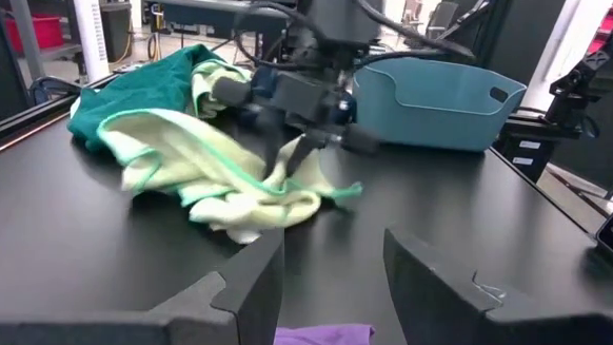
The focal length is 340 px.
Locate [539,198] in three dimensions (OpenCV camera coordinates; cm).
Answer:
(33.9, 3.8, 49.2)

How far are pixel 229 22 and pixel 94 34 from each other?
2628 mm

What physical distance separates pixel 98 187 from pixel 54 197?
4.2cm

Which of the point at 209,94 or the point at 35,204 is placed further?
the point at 209,94

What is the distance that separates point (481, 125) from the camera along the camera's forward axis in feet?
1.865

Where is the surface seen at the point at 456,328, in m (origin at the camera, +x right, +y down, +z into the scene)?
(0.028, 0.029, 0.062)

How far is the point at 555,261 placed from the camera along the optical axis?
1.208ft

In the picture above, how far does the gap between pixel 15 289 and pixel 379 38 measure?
1.167ft

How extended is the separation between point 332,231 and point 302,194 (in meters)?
0.053

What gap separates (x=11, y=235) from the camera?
299mm

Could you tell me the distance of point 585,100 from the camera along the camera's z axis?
703 millimetres

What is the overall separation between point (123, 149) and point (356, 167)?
0.306 metres

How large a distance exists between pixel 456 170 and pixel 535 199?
0.374 ft

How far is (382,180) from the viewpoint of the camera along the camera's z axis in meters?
0.479

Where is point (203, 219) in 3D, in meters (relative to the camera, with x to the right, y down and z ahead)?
(-0.098, 0.045, 0.322)

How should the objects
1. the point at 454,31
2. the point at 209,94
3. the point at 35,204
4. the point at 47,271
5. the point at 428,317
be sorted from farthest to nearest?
the point at 454,31
the point at 209,94
the point at 35,204
the point at 47,271
the point at 428,317

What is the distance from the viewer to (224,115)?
620 mm

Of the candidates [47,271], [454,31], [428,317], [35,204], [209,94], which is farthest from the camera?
[454,31]

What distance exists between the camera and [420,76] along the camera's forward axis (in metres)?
0.662

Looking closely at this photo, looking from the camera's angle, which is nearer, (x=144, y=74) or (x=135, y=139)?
(x=135, y=139)

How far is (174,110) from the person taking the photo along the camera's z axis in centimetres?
51.8

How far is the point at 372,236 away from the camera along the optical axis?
1.195ft

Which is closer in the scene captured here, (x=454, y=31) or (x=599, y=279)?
(x=599, y=279)
